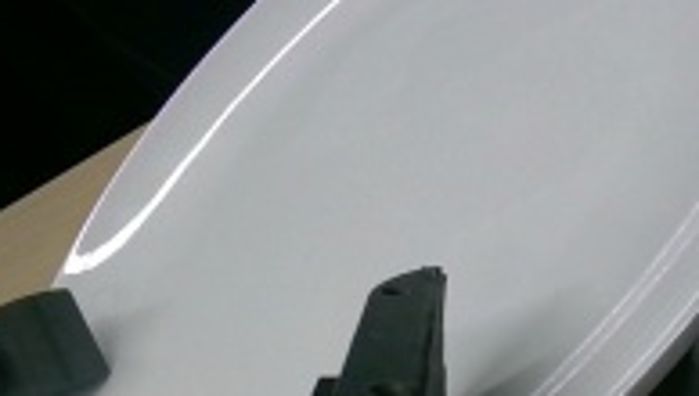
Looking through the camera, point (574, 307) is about 10.6 centimeters away.
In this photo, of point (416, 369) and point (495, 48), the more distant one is point (495, 48).
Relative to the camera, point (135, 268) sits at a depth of 22.5 centimeters.
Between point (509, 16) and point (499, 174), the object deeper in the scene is point (509, 16).
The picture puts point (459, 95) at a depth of 18.8 centimeters.
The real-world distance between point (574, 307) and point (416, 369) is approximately 4.0 centimeters.
